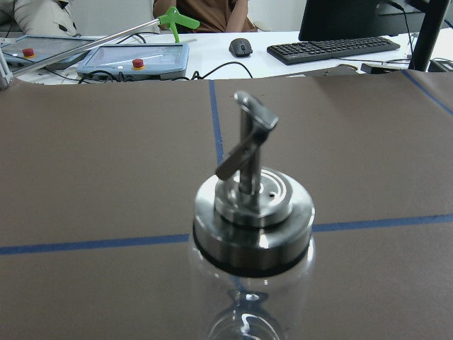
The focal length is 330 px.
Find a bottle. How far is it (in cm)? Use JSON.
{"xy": [252, 246], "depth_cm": 12.3}
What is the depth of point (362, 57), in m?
1.060
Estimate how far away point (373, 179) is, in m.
0.413
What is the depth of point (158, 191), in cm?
39.1
